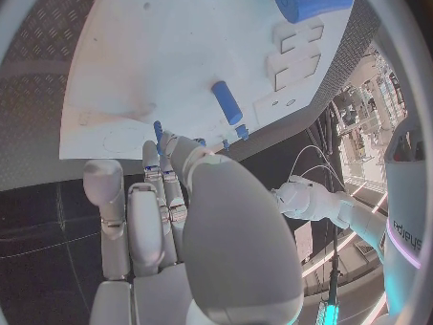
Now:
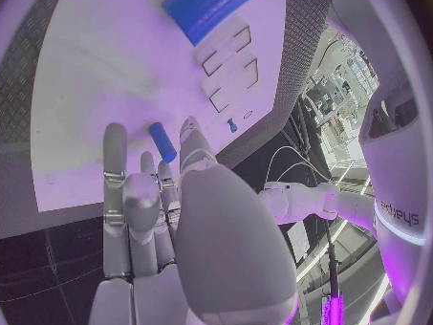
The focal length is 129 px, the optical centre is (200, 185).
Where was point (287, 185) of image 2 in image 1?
[310, 183]
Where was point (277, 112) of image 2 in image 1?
[312, 108]
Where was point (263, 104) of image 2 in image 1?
[305, 97]
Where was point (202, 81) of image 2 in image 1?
[269, 56]
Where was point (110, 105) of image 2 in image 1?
[187, 43]
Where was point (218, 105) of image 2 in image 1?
[278, 84]
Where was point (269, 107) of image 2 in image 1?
[307, 101]
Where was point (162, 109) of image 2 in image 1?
[230, 70]
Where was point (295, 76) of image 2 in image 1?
[336, 80]
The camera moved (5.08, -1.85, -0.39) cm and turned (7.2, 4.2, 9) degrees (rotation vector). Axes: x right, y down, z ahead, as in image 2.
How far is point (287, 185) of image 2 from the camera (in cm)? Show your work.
In image 1: (310, 183)
Lens distortion: too large to triangulate
Estimated depth ≈ 34.3 cm
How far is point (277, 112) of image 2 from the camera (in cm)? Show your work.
In image 1: (312, 108)
Lens distortion: too large to triangulate
Estimated depth ≈ 34.5 cm
